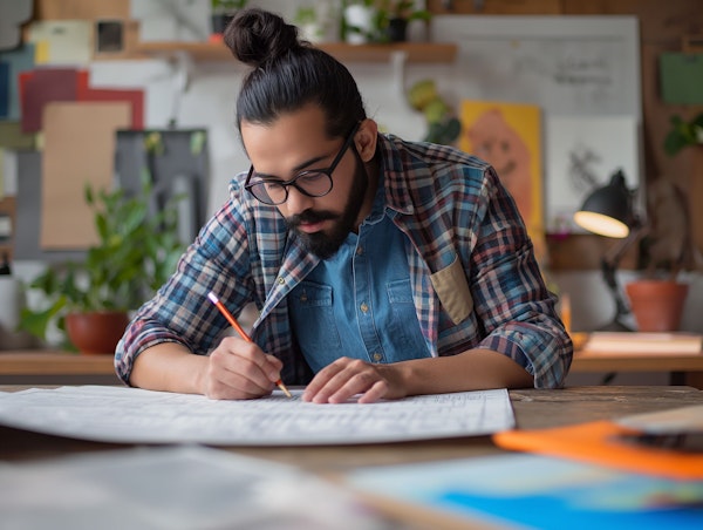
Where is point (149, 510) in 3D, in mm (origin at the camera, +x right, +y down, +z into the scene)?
(-107, 130, 426)

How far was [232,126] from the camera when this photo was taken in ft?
9.46

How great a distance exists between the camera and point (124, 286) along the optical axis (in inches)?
106

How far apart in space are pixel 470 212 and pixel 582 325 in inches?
64.9

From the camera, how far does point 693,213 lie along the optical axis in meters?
2.84

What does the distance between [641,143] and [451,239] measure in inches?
70.0

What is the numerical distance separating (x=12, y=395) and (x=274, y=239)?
0.55m

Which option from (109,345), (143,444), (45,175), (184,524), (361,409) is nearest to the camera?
(184,524)

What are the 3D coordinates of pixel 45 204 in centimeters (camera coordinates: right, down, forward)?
(-110, -22, 287)

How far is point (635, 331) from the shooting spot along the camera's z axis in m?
2.73

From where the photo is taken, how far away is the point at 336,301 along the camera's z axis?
1.45m

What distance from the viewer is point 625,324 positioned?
2809 mm

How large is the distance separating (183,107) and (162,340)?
174cm

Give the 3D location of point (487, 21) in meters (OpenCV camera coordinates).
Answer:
(0.49, -0.87, 2.87)

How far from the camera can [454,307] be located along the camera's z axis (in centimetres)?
136

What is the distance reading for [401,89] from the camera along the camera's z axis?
2859mm

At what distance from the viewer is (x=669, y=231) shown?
9.37ft

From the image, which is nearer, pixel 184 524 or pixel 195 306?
pixel 184 524

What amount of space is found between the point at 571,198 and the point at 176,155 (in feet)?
4.66

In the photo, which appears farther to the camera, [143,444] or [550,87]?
[550,87]

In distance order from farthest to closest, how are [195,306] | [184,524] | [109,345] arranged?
1. [109,345]
2. [195,306]
3. [184,524]

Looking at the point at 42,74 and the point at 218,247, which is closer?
the point at 218,247

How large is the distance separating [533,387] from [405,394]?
11.3 inches
